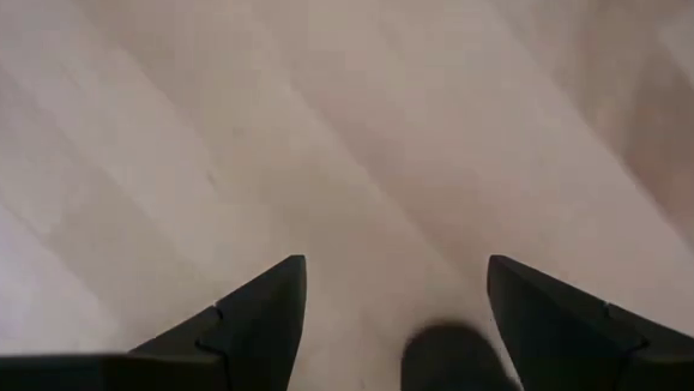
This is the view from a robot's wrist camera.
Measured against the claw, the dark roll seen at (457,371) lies right.
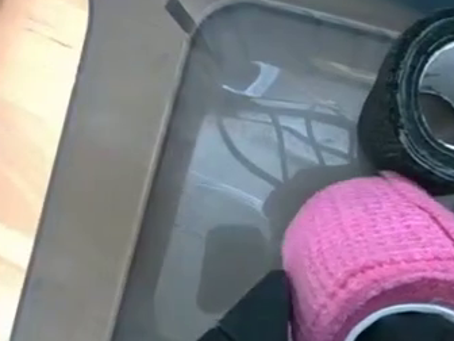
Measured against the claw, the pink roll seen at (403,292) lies right.
